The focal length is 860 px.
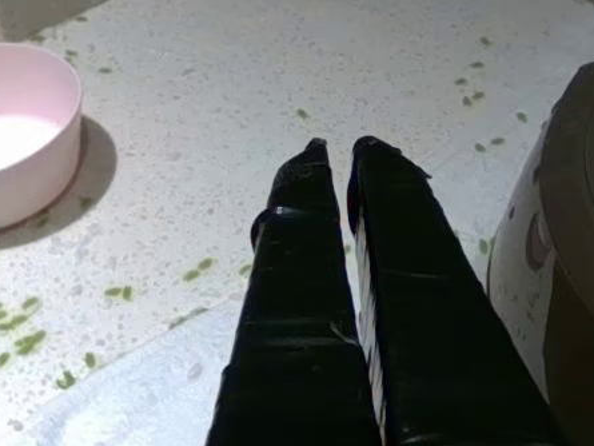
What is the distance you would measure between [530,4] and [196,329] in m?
0.358

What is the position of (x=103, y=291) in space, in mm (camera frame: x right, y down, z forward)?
(-94, 33, 419)

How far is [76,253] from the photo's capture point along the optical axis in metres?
0.437

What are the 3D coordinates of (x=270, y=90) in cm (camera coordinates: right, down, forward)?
(-1.7, -8.2, 53.6)

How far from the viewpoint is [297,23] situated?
593 millimetres

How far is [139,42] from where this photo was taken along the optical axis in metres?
0.576

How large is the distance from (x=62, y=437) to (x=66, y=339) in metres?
0.055

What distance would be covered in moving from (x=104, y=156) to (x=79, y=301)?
10.7 centimetres

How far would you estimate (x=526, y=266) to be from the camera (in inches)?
7.68

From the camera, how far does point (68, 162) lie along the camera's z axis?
0.449 meters

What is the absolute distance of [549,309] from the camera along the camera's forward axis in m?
0.185

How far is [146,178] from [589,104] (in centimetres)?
31.5

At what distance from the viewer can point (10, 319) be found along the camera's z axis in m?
0.407

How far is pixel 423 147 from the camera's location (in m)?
0.494

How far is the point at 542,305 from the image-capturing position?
188mm

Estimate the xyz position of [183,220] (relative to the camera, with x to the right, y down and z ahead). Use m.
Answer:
(-0.060, -0.001, 0.454)
